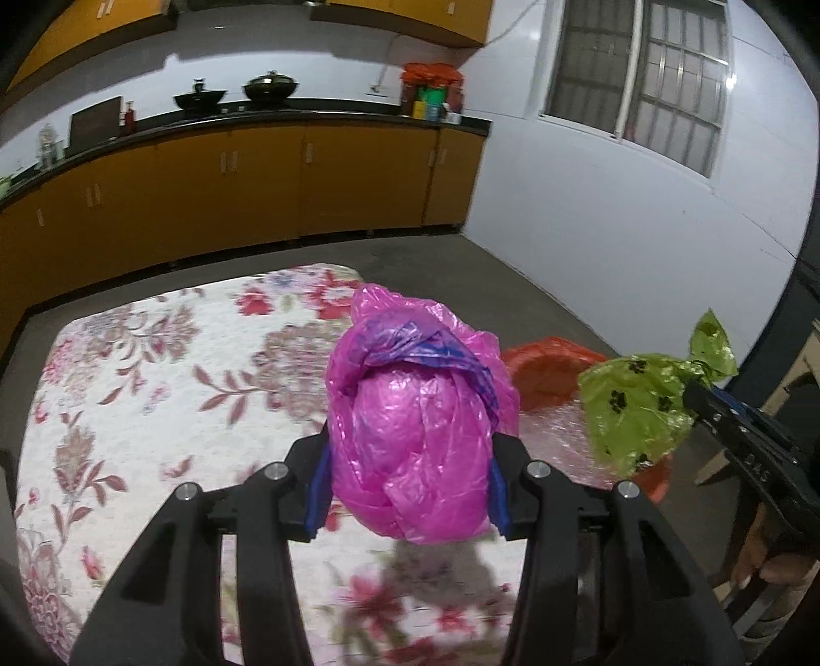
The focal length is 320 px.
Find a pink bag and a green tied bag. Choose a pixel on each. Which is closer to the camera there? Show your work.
Pink bag: pixel (419, 387), depth ~ 9.0 cm
Green tied bag: pixel (639, 419), depth ~ 16.7 cm
Compare the depths: 9.0 < 16.7
Closer: pink bag
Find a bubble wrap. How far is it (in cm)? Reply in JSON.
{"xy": [553, 433], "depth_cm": 43.6}
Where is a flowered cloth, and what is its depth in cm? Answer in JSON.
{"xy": [200, 384], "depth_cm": 28.7}
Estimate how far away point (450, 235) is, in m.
2.169
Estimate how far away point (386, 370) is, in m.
0.094
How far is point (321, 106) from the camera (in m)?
1.606
